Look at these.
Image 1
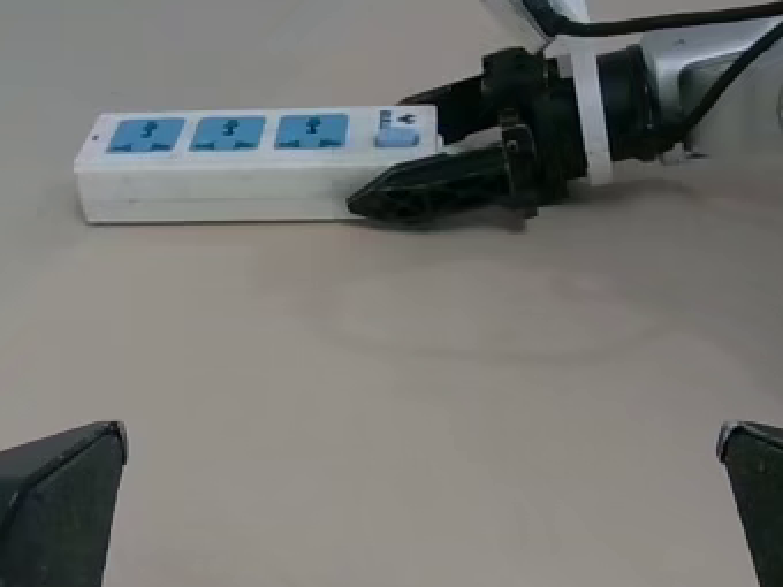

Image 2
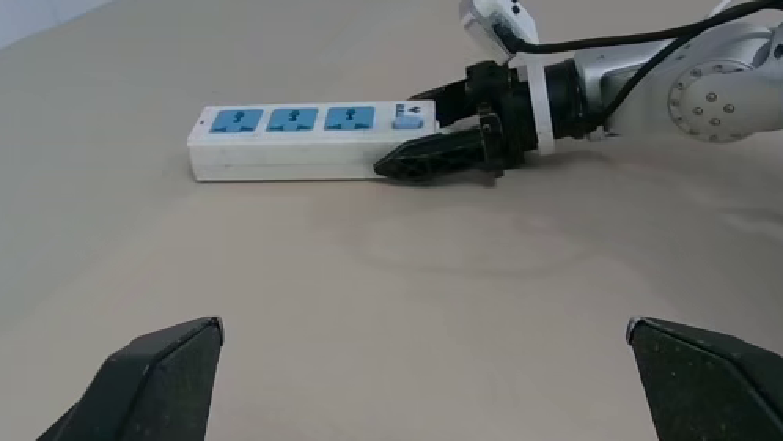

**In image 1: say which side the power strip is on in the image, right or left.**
Left

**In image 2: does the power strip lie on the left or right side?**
Left

